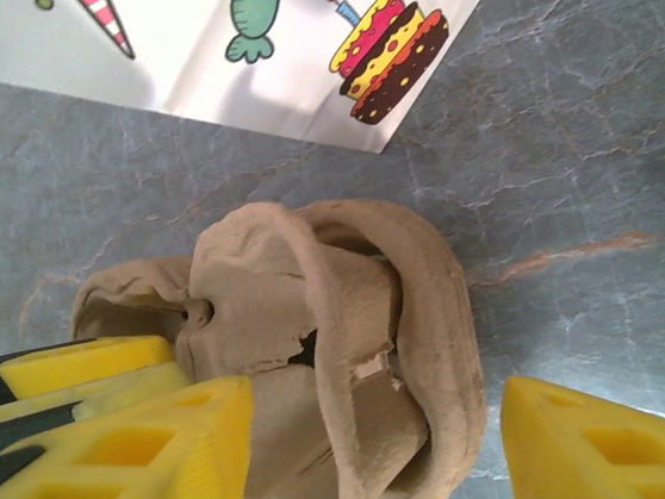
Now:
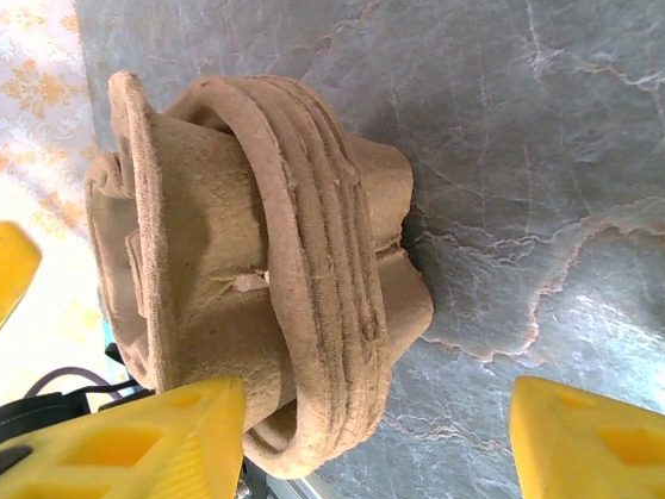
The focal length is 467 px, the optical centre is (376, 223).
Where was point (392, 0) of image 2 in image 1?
[324, 150]
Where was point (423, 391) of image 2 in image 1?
hidden
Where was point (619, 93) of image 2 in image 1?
[459, 211]
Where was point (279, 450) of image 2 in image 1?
moved
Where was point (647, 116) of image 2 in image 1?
[474, 222]
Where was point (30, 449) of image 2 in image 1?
on the gripper
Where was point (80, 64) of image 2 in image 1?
out of view
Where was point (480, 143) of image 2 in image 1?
hidden
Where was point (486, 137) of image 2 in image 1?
hidden
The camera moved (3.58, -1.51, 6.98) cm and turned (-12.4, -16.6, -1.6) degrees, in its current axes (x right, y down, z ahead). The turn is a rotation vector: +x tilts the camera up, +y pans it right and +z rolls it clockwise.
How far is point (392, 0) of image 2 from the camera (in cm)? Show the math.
Match in image 1: (324, 150)
Lens distortion: small
Corrected for the turn = (324, 150) rotated by (12.4, 16.6, 1.6) degrees = (466, 39)
Parallax in x = 466 - 392 = 74 px
Pixels from centre = 466 - 376 = 90 px
Depth = (focal length * move right - pixels from centre * move ahead) / parallax = (467 * 3.58 - 90 * 6.98) / 74 = (1671.86 - 628.2) / 74 = 1043.66 / 74 = 14.1 cm
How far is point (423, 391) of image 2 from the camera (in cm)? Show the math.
Match in image 1: hidden, so can't triangulate
Estimated depth ≈ 16.6 cm
